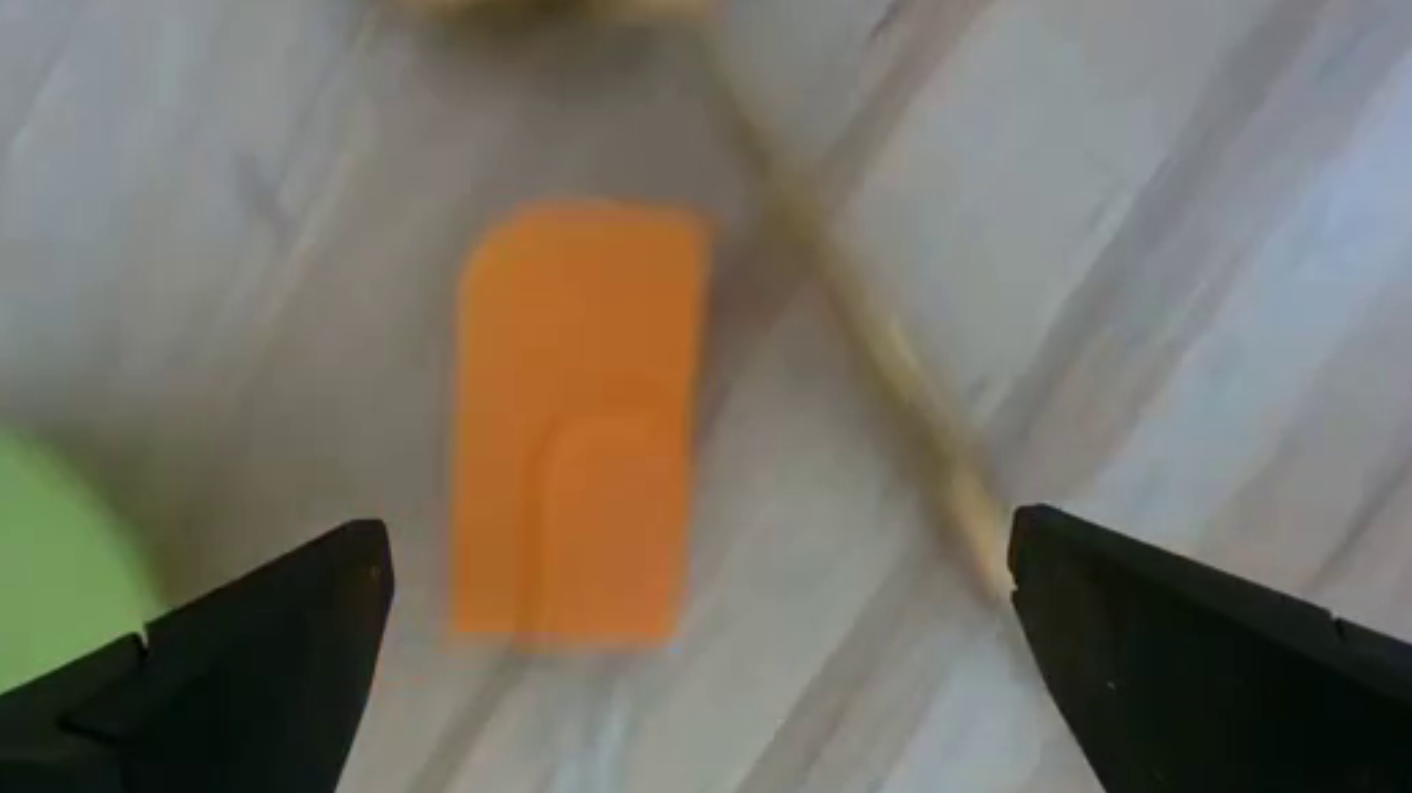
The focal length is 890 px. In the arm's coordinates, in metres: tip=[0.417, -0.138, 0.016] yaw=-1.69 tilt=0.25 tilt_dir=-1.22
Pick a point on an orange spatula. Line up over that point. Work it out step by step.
Orange spatula: pixel (581, 419)
Going straight down, the gripper lands at: (663, 509)
Error right in the image ~ -0.011 m
Error up in the image ~ 0.014 m
Image right, in the arm's axes = (cos(yaw), sin(yaw)) = (cos(-1.69), sin(-1.69)) = (-0.119, -0.993)
Image up, in the arm's axes = (-sin(yaw), cos(yaw)) = (0.993, -0.119)
Move = error right * image right + error up * image up = -0.011 * (-0.119, -0.993) + 0.014 * (0.993, -0.119) = (0.015, 0.009) m
Target = tip + move = (0.417, -0.138) + (0.015, 0.009) = (0.432, -0.129) m
Length of the move = sqrt(0.015**2 + 0.009**2) = 0.017 m
Lined up before the move (within 0.02 m)? 0.017 < 0.02, so yes
